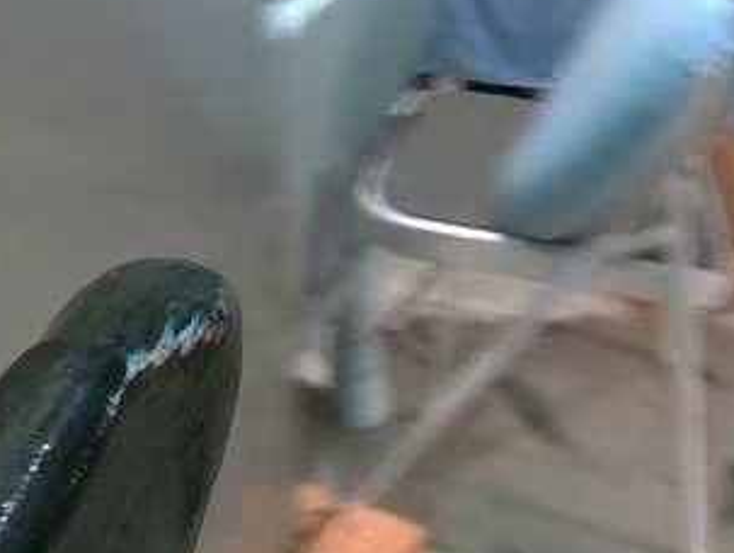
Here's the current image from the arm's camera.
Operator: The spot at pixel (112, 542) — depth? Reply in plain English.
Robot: Measured from the camera, the spot at pixel (112, 542) is 0.073m away.
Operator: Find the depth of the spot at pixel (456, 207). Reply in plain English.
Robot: The distance from the camera to the spot at pixel (456, 207) is 1.000m.
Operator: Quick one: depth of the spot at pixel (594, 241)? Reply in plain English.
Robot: Seen from the camera, the spot at pixel (594, 241) lies at a depth of 0.923m.
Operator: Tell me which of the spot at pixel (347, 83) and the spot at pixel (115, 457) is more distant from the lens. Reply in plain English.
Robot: Between the spot at pixel (115, 457) and the spot at pixel (347, 83), the one that lies farther from the camera is the spot at pixel (347, 83).
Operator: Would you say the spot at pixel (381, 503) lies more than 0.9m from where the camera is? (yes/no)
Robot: yes
